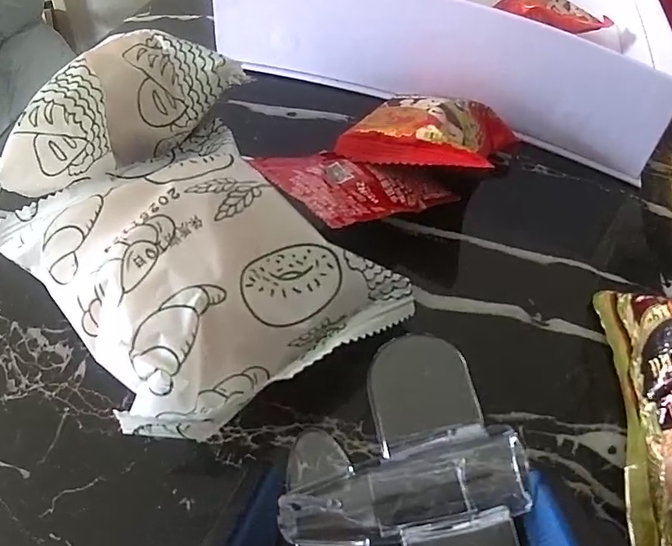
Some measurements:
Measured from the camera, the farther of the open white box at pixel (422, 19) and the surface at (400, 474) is the open white box at pixel (422, 19).
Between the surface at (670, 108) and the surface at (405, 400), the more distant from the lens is the surface at (670, 108).
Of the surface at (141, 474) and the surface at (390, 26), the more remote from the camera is the surface at (390, 26).
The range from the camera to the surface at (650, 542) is 10 centimetres.
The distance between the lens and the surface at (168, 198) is 13 centimetres.
